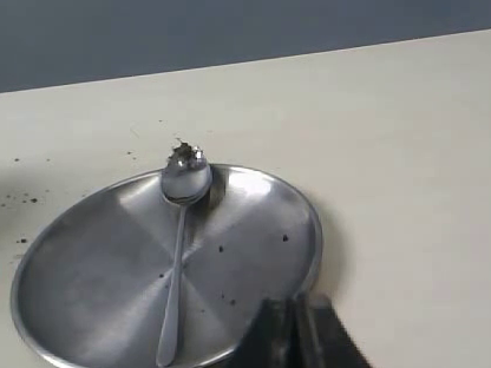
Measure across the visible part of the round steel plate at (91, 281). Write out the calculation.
True span ≈ 20.3 cm
Edges: (15, 323), (318, 222)
Span in the image = √((318 - 15)² + (323 - 222)²) = 319 px
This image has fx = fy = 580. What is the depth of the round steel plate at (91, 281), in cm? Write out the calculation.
Distance = focal length × true span / span in the image = 580 × 20.3 / 319 = 36.9 cm
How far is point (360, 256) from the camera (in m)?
0.404
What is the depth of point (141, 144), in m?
0.562
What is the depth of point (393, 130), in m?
0.535
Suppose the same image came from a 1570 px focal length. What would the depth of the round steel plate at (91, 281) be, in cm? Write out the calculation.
Distance = focal length × true span / span in the image = 1570 × 20.3 / 319 = 99.9 cm
